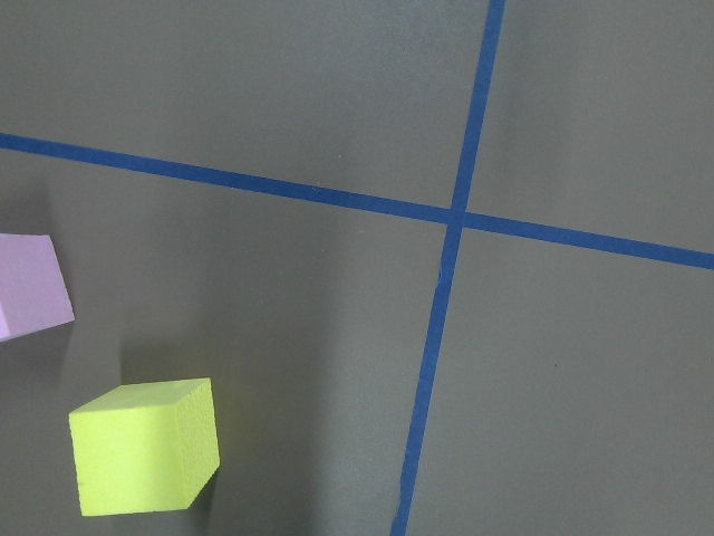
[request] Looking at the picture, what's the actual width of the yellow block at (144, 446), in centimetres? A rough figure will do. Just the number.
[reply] 9
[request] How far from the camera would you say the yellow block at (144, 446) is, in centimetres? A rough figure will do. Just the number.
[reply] 29
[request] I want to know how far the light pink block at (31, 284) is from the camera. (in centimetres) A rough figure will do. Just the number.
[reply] 32
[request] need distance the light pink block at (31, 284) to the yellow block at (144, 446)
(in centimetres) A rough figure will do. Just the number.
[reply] 13
